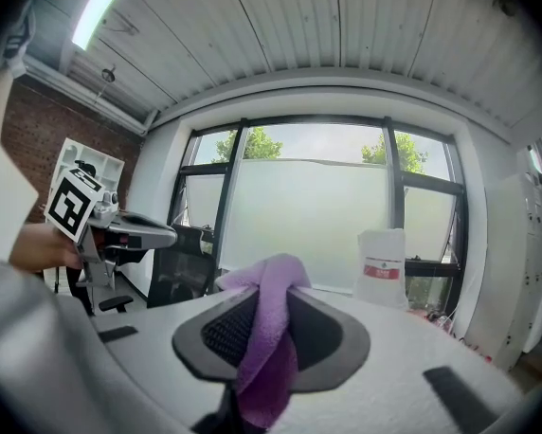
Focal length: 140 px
Give the 3D distance separating the point at (x=330, y=282) and the point at (x=309, y=125). I need it in m. Tell me briefly. Answer: ~1.70 meters
How far is the point at (x=191, y=262) from where the picture was taken in m? Tell me briefly. Answer: Approximately 0.87 meters.
Where along the depth axis is the point at (x=202, y=185), counting from the camera in m? Tell me briefly. Answer: About 1.82 meters.
